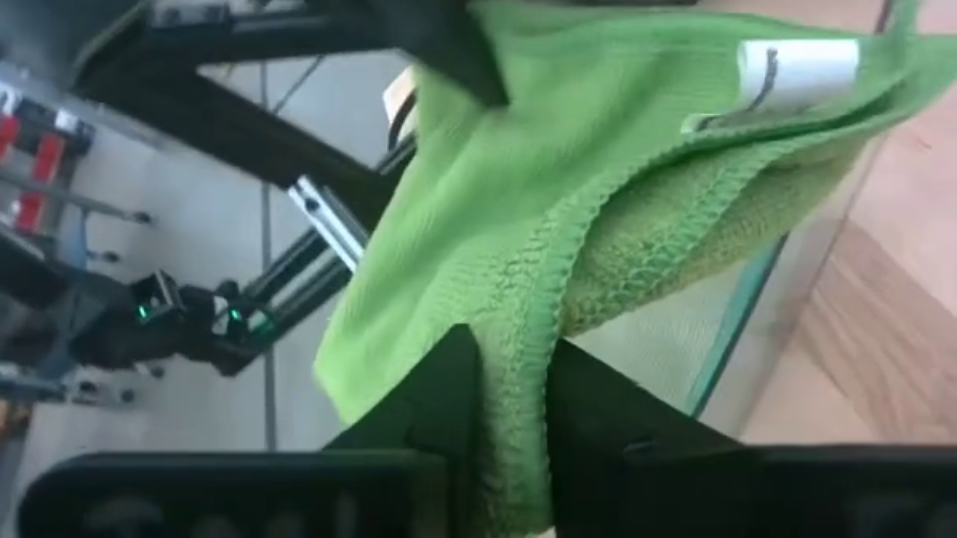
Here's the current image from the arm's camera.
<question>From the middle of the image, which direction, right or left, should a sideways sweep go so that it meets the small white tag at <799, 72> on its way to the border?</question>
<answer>right</answer>
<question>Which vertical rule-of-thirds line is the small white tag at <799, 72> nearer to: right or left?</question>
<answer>right</answer>
